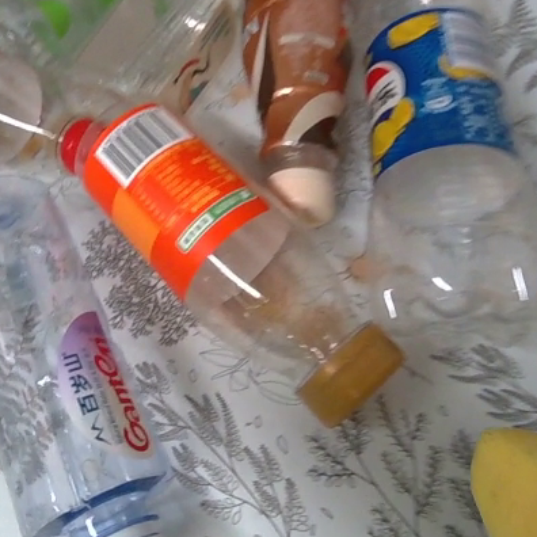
- In the wrist camera image, does the gold cap at 369,358 need to be moved right or left to be at the blue-labelled bottle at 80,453?
- Left.
- To be placed on the gold cap at 369,358, does the blue-labelled bottle have to go down or up in the frame?
- Up.
- Is the gold cap at 369,358 too wide to fit in the gripper, which opens to 0.8 centimeters? Answer yes or no.
- Yes.
